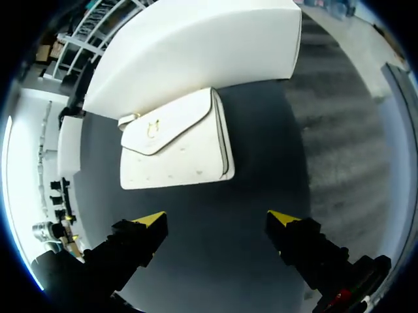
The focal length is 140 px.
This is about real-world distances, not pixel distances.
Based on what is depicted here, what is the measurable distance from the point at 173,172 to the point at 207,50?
165 millimetres

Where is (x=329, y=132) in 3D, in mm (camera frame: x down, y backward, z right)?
(-45, -157, 177)

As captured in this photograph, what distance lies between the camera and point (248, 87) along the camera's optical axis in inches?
8.06

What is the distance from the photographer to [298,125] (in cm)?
17.7

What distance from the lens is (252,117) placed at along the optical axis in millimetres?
201

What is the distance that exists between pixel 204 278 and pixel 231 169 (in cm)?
24.5

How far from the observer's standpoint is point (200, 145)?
16.2 centimetres

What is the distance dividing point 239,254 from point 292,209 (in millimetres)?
117

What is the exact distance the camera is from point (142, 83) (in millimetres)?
172

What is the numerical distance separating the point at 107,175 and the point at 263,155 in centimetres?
44.7

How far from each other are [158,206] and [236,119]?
0.226 meters

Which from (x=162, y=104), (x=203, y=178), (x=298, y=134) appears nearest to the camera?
(x=203, y=178)

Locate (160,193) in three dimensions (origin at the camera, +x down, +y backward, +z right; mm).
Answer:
(64, -256, -110)

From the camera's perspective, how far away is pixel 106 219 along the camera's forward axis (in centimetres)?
35.5

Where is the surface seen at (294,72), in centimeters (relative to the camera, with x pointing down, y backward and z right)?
(-15.6, -17.5, 13.8)

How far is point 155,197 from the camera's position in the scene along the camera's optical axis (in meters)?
0.261

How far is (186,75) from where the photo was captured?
178 mm

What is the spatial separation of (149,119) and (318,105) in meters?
0.275

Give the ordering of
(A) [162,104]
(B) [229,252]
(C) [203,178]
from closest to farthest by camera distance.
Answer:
(C) [203,178] → (B) [229,252] → (A) [162,104]

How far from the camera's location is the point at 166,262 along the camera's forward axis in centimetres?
25.3

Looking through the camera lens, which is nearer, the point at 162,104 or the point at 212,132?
the point at 212,132

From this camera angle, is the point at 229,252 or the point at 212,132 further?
the point at 229,252
